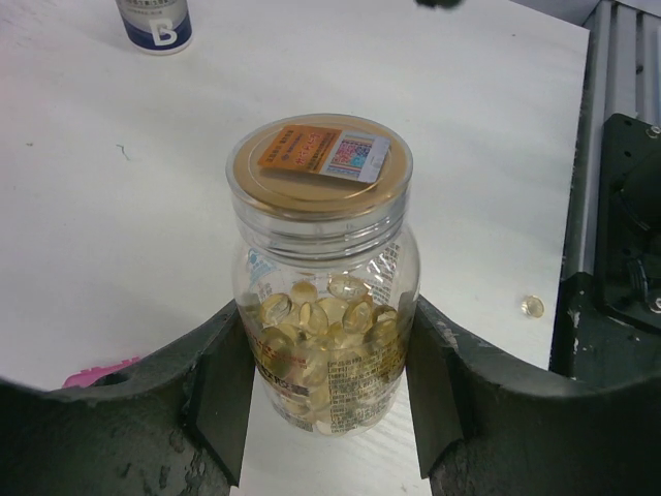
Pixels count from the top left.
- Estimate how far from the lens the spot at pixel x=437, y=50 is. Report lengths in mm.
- 376 millimetres.
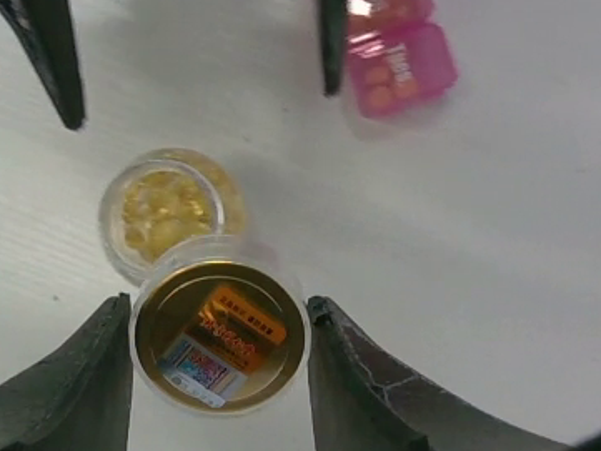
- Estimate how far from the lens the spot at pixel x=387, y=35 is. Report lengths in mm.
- 260 millimetres.
